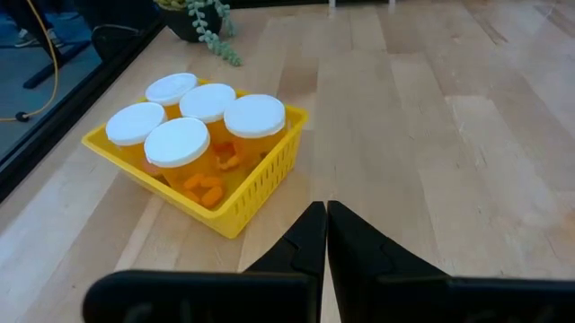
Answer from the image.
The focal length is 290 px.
d(the basket at 261,183, pixel 127,135):
0.106 m.
estimated depth of the basket at 261,183:
0.207 m.
depth at pixel 71,49:
2.534 m.
3D distance between pixel 277,264 and pixel 93,230:
0.240 m.
